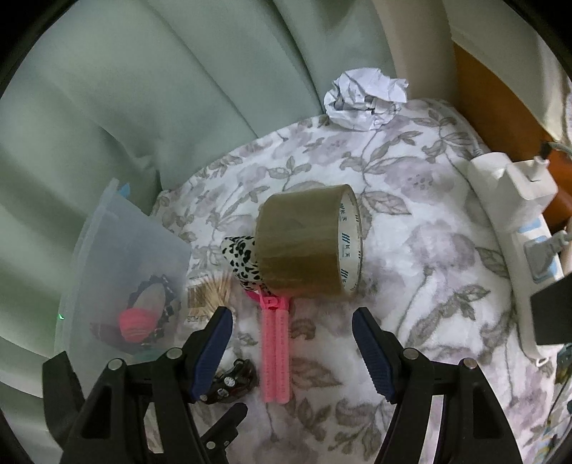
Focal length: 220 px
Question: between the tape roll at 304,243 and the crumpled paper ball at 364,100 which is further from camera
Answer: The crumpled paper ball is the farther one.

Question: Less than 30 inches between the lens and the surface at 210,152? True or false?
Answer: True.

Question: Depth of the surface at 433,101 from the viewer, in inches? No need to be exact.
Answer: Approximately 8 inches.

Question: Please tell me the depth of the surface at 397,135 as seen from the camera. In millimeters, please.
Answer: Its depth is about 219 millimeters.

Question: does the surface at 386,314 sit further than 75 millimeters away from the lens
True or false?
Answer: True.

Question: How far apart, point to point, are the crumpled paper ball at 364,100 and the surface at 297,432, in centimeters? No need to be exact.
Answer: Around 34 centimeters.

